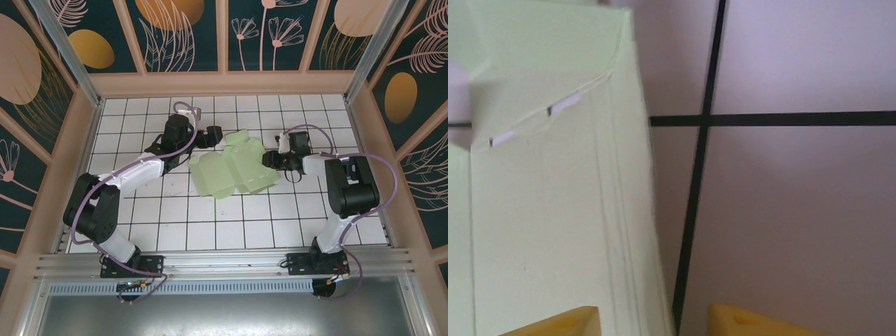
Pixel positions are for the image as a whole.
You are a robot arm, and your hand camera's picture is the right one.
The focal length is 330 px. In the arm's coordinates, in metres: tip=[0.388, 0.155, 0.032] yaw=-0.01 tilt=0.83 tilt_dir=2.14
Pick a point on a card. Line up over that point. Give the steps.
Card: pixel (546, 230)
Spot straight below the gripper: (682, 314)
Offset right in the image ≈ -0.063 m
Offset up in the image ≈ 0.031 m
Image right, in the arm's axes = (cos(yaw), sin(yaw)) = (cos(-0.01), sin(-0.01)) = (1.000, -0.010)
Image up, in the arm's axes = (-sin(yaw), cos(yaw)) = (0.010, 1.000)
Move = offset right × image right + offset up × image up = -0.063 × (1.000, -0.010) + 0.031 × (0.010, 1.000) = (-0.063, 0.032) m
New position = tip + move = (0.388, 0.155) + (-0.063, 0.032) = (0.325, 0.187) m
Length of the move = √((-0.063)² + 0.032²) = 0.071 m
Lined up before moving (within 0.02 m)? 0.071 ≥ 0.02, so no
